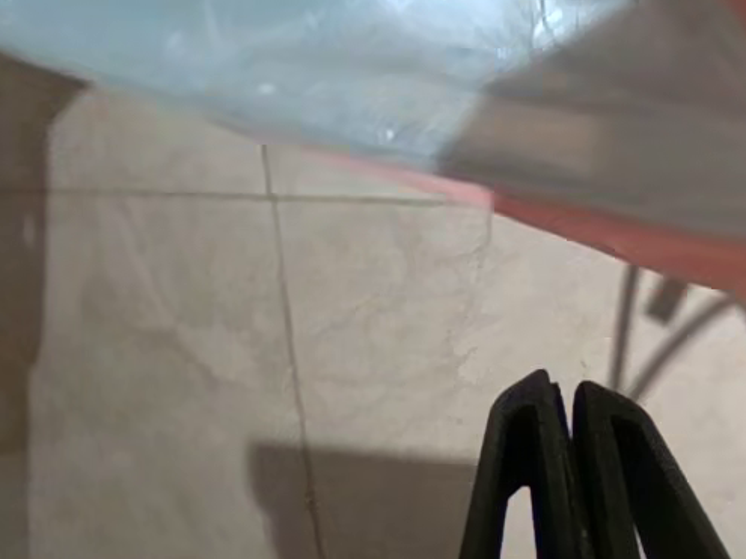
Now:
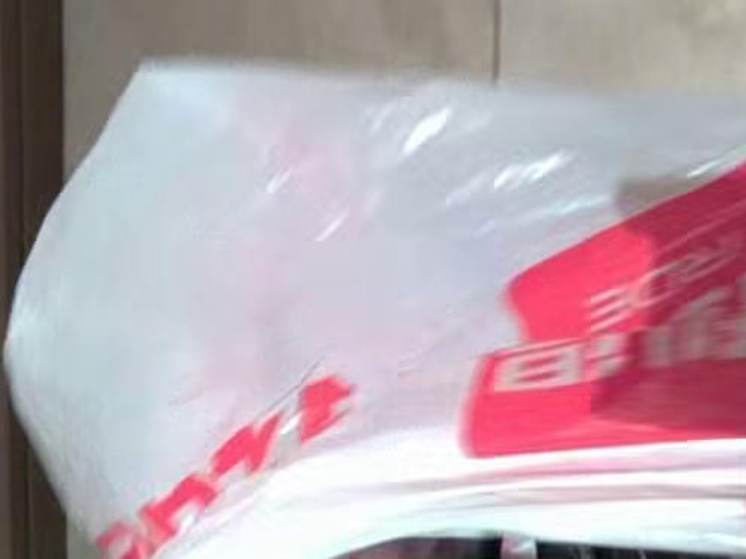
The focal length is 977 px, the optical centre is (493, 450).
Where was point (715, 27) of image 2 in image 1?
out of view
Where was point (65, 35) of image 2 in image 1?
out of view
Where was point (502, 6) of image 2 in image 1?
out of view
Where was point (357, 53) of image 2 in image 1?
out of view
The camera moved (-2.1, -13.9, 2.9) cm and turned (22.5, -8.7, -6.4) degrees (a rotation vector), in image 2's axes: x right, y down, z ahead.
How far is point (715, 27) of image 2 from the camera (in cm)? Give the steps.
Same point in image 1: out of view, so can't triangulate
Depth ≈ 40.3 cm
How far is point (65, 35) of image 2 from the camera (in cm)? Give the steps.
Same point in image 1: out of view, so can't triangulate
Depth ≈ 58.8 cm
